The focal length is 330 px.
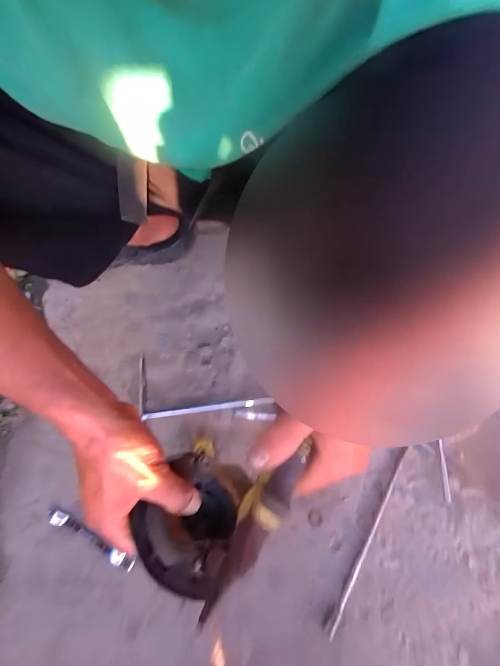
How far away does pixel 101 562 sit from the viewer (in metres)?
0.435

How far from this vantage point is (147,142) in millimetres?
267

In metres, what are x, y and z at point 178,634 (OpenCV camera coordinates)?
(-0.088, 0.371, 0.412)

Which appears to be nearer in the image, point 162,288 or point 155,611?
point 155,611

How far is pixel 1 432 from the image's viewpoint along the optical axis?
0.516 meters

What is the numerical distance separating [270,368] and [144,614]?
0.359 meters

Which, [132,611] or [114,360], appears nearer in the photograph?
[132,611]

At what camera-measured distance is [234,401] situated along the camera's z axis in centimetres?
51.3

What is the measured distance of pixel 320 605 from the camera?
0.415 meters

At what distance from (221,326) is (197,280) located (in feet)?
0.348

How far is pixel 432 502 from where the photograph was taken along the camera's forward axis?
0.453 m

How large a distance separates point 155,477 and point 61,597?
0.320m

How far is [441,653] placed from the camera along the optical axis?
390 millimetres

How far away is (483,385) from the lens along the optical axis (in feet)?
1.684

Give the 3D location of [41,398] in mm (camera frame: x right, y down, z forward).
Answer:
(-158, 50, 254)

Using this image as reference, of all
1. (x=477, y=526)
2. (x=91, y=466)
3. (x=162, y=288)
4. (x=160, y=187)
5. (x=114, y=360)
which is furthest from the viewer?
(x=162, y=288)

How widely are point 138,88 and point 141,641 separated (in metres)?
0.574

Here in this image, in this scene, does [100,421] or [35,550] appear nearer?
[100,421]

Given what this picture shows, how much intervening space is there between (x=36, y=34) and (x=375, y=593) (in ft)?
2.015

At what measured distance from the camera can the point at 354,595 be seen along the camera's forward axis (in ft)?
1.367

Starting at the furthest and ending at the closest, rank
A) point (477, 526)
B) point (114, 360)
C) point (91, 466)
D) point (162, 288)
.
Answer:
point (162, 288) → point (114, 360) → point (477, 526) → point (91, 466)

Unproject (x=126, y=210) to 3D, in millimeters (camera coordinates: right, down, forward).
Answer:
(-146, -146, 398)

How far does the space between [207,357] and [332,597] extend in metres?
0.365
